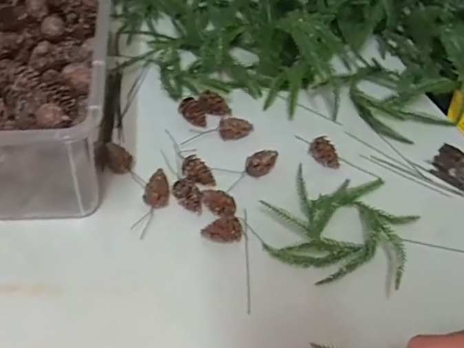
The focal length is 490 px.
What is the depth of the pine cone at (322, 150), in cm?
50.4
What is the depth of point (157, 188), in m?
0.457
